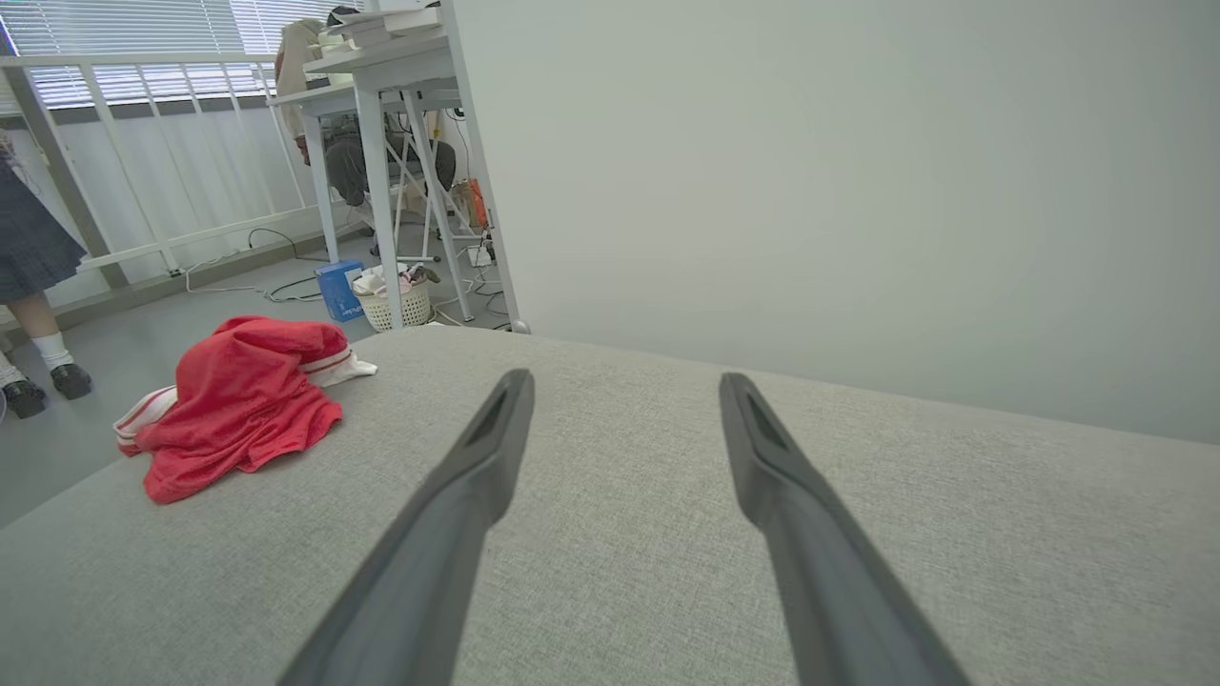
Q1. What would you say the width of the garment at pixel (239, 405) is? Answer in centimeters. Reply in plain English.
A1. The estimated width of the garment at pixel (239, 405) is 11 centimetres.

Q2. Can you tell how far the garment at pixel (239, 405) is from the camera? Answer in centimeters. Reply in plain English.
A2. The garment at pixel (239, 405) sits 36 centimetres from the camera.

